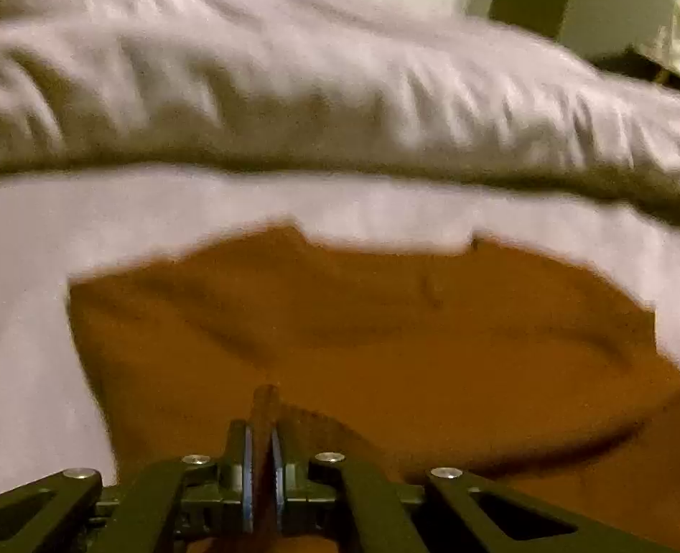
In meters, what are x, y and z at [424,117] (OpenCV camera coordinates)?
(0.093, -0.169, 0.553)

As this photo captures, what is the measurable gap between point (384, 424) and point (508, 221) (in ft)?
1.144

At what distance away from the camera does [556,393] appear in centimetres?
34.2

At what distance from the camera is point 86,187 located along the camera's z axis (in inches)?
17.22

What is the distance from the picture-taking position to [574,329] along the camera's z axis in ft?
1.349

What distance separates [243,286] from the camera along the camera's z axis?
0.362 meters

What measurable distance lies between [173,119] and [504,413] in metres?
0.378

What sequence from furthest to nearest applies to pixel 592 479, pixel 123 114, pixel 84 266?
pixel 123 114 → pixel 84 266 → pixel 592 479

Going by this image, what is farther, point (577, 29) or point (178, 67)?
point (577, 29)

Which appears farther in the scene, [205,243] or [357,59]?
[357,59]

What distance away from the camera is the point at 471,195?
1.951 ft

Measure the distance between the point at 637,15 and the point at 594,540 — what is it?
3.158m

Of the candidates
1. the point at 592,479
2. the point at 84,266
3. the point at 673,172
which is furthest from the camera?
the point at 673,172

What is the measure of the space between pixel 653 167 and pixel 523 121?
0.770 ft

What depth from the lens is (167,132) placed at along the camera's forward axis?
47.6cm

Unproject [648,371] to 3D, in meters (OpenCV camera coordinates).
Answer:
(0.248, 0.070, 0.370)

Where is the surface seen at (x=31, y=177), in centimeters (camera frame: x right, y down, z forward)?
(-28.1, -9.6, 43.0)

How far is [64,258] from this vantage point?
1.165 ft

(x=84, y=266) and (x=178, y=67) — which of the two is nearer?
(x=84, y=266)

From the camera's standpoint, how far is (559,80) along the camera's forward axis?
635 millimetres

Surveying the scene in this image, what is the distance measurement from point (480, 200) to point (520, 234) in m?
0.066

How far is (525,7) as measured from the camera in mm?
3367

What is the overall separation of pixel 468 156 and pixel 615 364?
299mm
